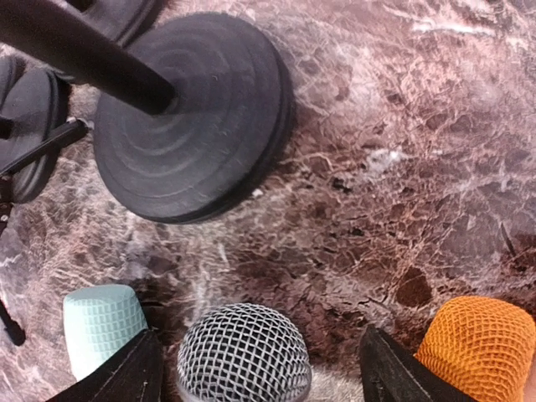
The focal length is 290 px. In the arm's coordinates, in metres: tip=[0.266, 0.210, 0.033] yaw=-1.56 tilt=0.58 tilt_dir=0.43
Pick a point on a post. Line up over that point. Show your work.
Post: pixel (36, 27)
Spot straight below the gripper: (276, 324)
Error right in the image ≈ -0.043 m
Error up in the image ≈ 0.094 m
Image right, in the arm's axes = (cos(yaw), sin(yaw)) = (cos(-1.56), sin(-1.56)) = (0.011, -1.000)
Image up, in the arm's axes = (-sin(yaw), cos(yaw)) = (1.000, 0.011)
Move = error right · image right + error up · image up = -0.043 · (0.011, -1.000) + 0.094 · (1.000, 0.011) = (0.094, 0.044) m
New position = tip + move = (0.266, 0.210) + (0.094, 0.044) = (0.360, 0.254) m
Distance to move = √(0.094² + 0.044²) = 0.104 m
Lined up before the move (within 0.02 m)? 0.104 ≥ 0.02, so no
